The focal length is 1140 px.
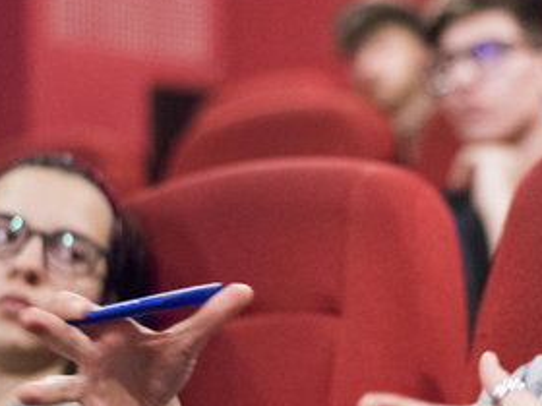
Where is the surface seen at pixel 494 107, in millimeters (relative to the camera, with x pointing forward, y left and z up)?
(2179, -429, 186)

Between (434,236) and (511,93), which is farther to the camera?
(511,93)

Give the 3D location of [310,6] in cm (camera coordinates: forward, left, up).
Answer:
(505, -18, 86)

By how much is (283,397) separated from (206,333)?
0.37 m

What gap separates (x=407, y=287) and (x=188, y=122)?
298 cm

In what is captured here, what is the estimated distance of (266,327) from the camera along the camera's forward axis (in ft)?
4.54

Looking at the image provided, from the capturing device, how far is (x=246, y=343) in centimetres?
139

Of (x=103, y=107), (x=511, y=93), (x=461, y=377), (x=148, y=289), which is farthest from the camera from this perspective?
(x=103, y=107)

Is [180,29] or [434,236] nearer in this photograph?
[434,236]

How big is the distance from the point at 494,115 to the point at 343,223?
899 mm

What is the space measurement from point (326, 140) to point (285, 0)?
9.22 ft

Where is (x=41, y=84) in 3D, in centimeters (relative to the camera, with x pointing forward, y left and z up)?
(416, 78, 41)

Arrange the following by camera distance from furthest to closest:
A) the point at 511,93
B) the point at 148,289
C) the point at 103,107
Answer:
the point at 103,107 > the point at 511,93 > the point at 148,289

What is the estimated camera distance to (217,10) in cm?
470

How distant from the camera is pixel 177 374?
1.04 meters

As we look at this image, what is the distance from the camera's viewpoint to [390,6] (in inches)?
132

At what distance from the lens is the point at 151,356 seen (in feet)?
3.40

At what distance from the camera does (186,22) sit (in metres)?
4.59

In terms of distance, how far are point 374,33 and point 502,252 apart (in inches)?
86.7

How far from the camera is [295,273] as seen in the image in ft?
4.55

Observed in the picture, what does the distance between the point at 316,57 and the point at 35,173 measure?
358 centimetres

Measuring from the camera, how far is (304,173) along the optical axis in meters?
1.42
